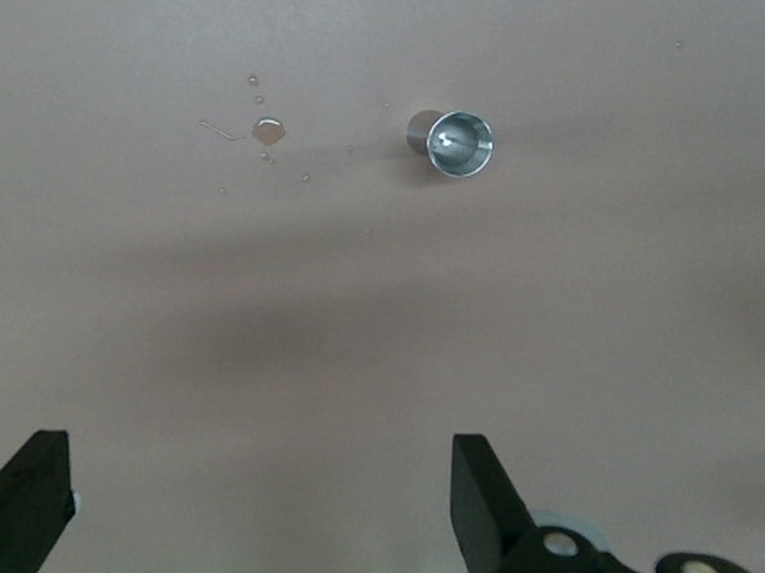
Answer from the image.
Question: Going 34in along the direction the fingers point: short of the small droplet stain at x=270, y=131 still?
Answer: No

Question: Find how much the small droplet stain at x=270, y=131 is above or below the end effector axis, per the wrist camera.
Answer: Up by 3.3in

